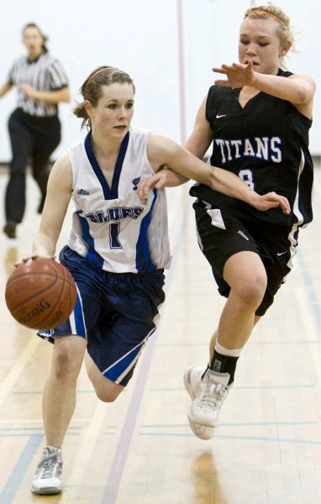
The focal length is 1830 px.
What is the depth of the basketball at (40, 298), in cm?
664.8
